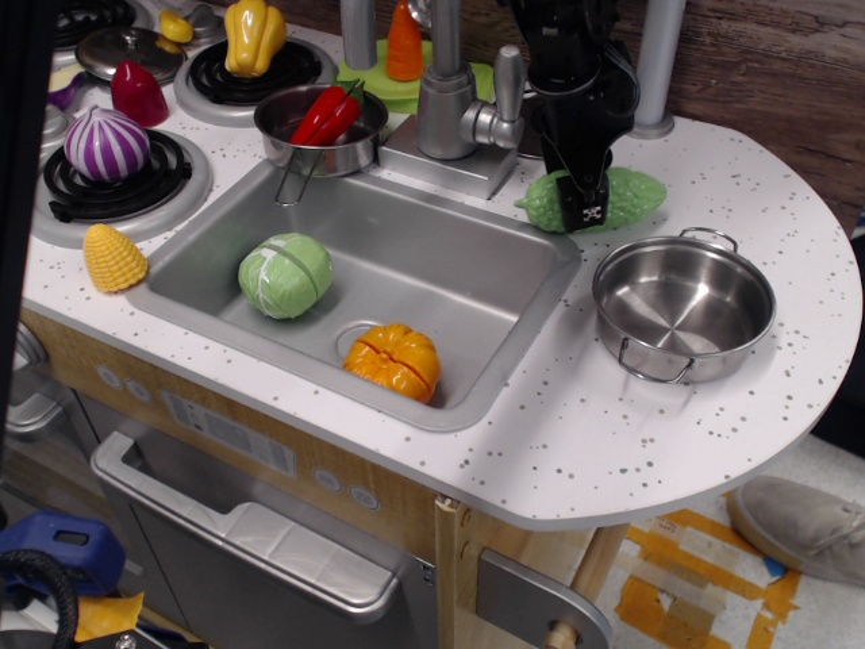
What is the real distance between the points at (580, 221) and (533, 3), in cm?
14.1
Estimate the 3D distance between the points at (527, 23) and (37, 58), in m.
0.314
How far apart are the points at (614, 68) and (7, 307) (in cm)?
35.8
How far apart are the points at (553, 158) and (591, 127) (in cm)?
7.5
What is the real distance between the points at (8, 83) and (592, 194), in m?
0.366
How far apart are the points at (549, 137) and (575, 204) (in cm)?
4.3
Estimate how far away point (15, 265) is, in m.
0.170
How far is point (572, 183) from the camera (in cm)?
48.3
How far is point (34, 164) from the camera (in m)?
0.165
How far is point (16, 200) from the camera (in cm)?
16.5
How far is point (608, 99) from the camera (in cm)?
46.0
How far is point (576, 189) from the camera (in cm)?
48.3
